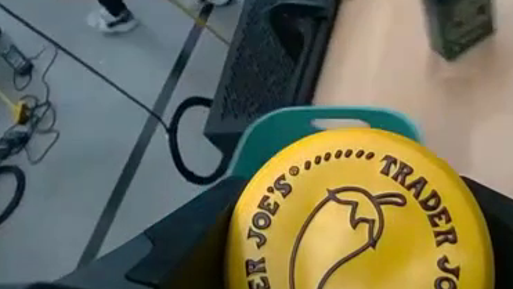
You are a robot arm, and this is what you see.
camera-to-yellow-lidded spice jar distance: 0.073 metres
